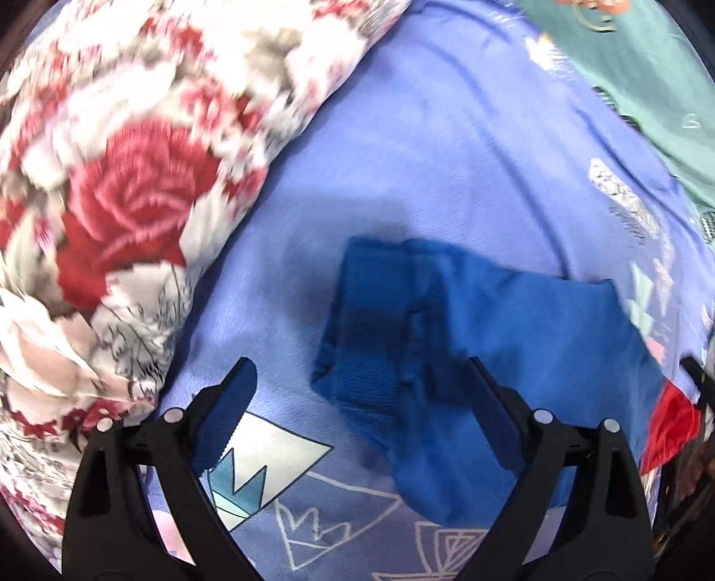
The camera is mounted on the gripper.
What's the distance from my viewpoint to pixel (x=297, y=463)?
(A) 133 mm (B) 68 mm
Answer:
(A)
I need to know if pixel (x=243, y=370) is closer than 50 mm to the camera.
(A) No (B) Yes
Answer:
(A)
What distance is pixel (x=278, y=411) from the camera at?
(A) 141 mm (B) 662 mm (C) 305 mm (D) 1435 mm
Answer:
(A)
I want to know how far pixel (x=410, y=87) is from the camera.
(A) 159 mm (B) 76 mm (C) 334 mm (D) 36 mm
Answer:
(A)
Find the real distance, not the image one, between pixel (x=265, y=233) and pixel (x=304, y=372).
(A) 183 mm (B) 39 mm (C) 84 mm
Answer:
(C)
